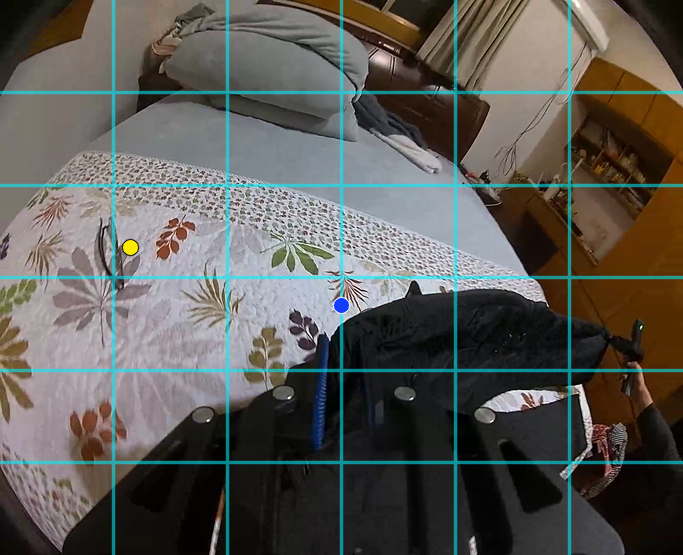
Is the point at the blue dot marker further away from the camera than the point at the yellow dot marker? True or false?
true
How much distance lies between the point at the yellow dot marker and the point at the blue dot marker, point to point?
14.3 inches
